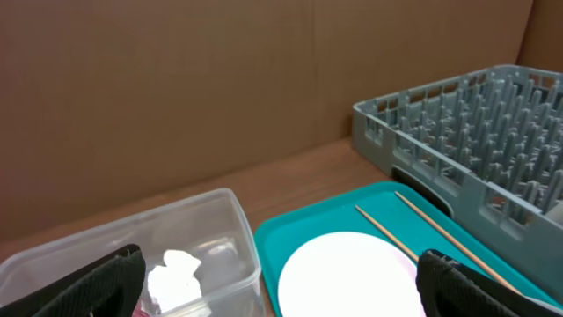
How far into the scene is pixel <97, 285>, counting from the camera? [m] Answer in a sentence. I'd say 0.072 m.
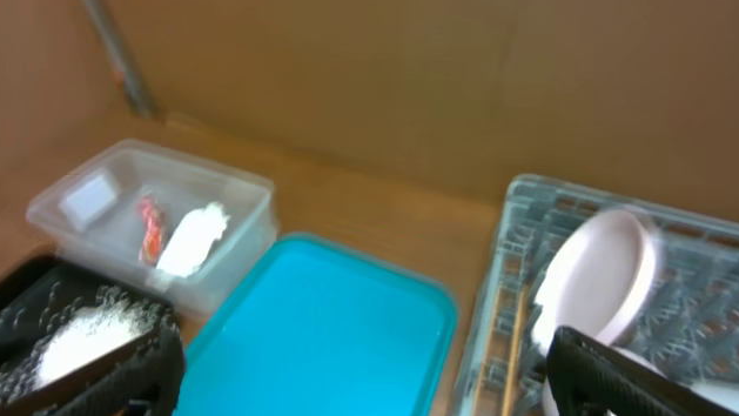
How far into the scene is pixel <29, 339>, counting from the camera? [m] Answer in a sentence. I'd say 0.517 m.
